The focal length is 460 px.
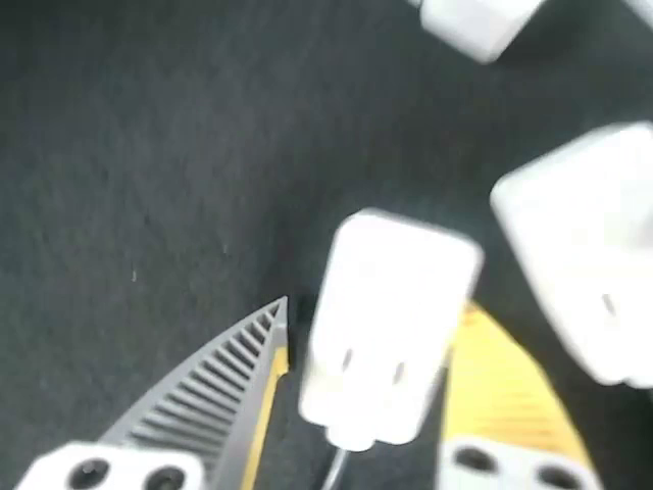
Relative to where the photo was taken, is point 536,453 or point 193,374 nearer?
point 536,453

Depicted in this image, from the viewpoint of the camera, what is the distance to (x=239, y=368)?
0.327ft

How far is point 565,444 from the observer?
0.08 metres

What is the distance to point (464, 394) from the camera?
0.300 feet

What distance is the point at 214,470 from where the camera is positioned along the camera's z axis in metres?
0.08

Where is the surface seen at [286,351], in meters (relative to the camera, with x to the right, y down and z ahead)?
(-0.007, 0.028, 0.115)

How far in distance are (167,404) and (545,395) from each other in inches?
2.88

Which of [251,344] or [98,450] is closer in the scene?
[98,450]

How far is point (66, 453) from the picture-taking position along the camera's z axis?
7.3 cm

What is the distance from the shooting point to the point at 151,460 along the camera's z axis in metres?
0.07

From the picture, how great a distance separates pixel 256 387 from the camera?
98 millimetres

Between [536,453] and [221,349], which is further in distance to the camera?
[221,349]

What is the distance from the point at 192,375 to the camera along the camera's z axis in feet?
0.32

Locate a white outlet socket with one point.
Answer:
(394, 316)

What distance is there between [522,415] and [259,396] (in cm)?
5.2

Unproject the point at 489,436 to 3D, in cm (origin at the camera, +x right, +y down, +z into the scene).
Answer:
(3.0, 3.4, 8.1)

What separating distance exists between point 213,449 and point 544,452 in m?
0.06
